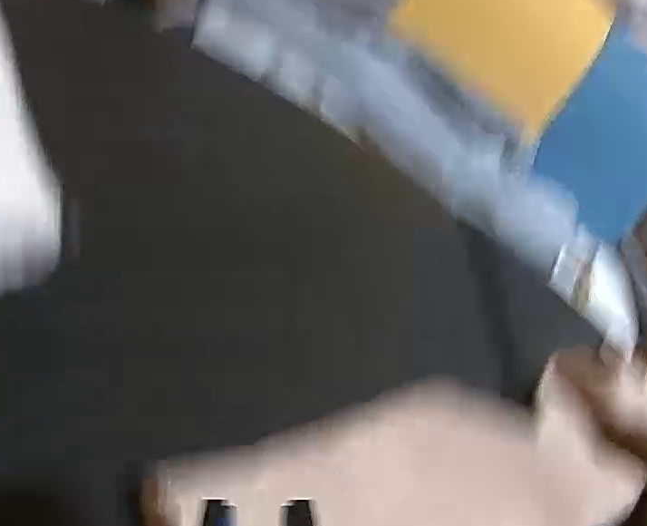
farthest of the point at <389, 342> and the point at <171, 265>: The point at <389, 342>
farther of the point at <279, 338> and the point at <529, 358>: The point at <529, 358>
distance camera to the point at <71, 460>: 6.7 inches
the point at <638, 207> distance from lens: 47.3 inches
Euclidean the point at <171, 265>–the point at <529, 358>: 12.3 inches
